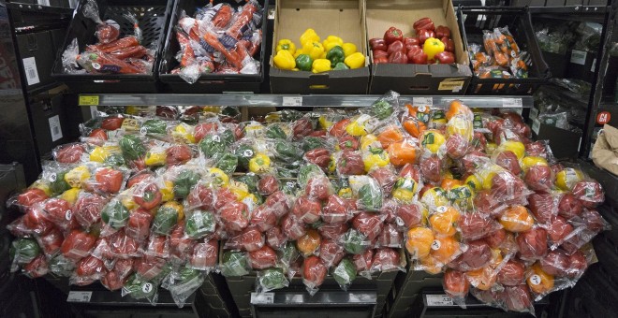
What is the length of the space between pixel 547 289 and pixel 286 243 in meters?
1.19

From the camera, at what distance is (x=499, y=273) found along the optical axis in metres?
1.82

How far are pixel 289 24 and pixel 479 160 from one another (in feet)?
4.94

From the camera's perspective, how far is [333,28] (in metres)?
2.72

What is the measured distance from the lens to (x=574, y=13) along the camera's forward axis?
2.21 m

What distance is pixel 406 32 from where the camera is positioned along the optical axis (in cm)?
272

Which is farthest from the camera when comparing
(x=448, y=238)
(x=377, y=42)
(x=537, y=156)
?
(x=377, y=42)

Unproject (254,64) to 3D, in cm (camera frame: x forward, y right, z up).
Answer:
(232, -31, 53)

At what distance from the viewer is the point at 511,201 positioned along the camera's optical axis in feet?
5.82

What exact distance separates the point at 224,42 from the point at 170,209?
1.11 meters

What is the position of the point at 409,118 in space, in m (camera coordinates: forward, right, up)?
(2.20, 0.54, 0.22)

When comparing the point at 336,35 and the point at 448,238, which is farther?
the point at 336,35

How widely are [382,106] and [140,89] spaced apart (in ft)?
4.24

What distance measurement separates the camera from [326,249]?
179cm

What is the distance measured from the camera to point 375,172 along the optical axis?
6.23ft

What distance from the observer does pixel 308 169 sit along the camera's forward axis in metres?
1.91

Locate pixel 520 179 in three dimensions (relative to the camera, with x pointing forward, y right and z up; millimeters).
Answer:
(1807, 924, -88)

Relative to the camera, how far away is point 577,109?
2.39 metres

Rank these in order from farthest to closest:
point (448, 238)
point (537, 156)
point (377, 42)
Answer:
point (377, 42)
point (537, 156)
point (448, 238)

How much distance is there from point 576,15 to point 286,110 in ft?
5.63

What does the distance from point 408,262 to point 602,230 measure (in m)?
0.86

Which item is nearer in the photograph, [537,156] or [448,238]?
[448,238]

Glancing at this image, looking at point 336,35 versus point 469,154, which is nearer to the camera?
point 469,154
